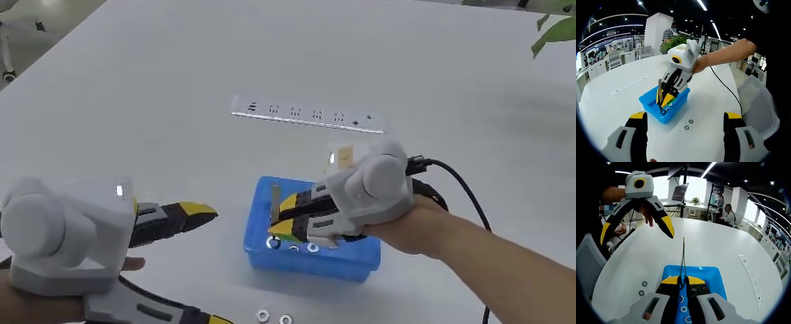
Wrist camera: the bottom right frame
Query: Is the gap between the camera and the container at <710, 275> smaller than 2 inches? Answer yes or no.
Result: no
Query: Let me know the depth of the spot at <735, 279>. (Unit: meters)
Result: 0.168 meters from the camera.
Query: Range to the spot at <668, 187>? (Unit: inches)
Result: The spot at <668, 187> sits about 114.6 inches away.
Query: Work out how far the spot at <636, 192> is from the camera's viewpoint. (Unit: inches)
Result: 4.0 inches.
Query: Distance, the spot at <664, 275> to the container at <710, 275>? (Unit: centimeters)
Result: Somewhere around 10.8 centimeters.
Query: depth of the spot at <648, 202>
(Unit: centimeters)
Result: The depth is 13.3 centimeters.
